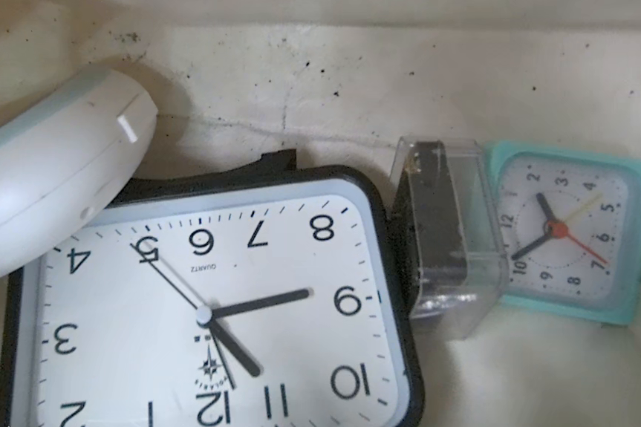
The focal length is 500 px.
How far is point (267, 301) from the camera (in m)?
0.19
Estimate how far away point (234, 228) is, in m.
0.20
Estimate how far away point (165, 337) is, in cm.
18.7
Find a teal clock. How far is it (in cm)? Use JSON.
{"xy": [571, 198], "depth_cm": 20.5}
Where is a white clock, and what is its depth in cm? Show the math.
Pixel: (209, 335)
Endpoints: (6, 348), (401, 298)
Size in the image = sqrt((401 - 6)^2 + (348 - 298)^2) = 398 px
Real size ≈ 14.6 cm
Distance = focal length * real size / size in the image = 500 * 14.6 / 398 = 18.3 cm
